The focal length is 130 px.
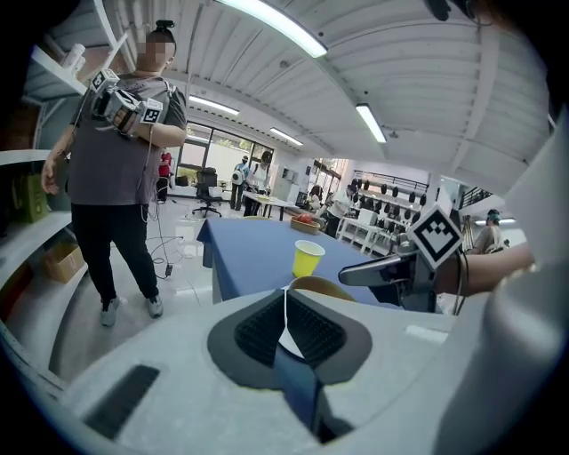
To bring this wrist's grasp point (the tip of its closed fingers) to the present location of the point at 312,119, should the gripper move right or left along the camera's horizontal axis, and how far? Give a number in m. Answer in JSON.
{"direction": "right", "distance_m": 0.698}

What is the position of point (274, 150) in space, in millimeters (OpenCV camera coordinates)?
(-367, -2883, 4848)

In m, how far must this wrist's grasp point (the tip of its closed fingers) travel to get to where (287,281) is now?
0.202

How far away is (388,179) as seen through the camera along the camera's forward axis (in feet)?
13.445

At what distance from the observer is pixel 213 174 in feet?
9.909

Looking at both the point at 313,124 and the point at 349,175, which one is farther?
the point at 349,175

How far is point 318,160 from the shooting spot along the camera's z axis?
16.015ft

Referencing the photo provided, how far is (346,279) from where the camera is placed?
0.606ft

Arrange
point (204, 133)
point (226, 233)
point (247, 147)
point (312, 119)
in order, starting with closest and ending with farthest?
point (226, 233) → point (312, 119) → point (204, 133) → point (247, 147)

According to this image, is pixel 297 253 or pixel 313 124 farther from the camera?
pixel 313 124

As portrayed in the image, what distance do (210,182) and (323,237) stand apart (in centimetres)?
311.5

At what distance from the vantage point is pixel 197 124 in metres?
3.193

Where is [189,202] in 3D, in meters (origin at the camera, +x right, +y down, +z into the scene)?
(-2.685, -0.634, 3.361)

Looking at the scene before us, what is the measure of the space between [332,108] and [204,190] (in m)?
3.264

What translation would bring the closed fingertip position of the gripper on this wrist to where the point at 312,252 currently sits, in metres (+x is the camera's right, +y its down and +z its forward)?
(0.066, 0.020, 0.226)

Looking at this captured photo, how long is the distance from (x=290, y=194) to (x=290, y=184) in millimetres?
417

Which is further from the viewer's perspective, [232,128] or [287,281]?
[232,128]

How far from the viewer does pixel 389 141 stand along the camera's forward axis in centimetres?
240.7

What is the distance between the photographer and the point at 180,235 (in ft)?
5.543

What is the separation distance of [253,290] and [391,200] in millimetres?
3857

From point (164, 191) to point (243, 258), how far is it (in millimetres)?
3899

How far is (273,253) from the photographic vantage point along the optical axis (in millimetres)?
405

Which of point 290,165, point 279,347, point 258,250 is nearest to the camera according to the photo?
point 279,347

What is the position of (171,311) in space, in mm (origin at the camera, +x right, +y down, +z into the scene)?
(-824, 641, 704)

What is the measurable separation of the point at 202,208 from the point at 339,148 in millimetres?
4533

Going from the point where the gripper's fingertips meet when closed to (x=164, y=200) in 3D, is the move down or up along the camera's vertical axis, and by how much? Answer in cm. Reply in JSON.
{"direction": "up", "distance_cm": 67.4}

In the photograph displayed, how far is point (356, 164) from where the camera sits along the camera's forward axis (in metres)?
4.802
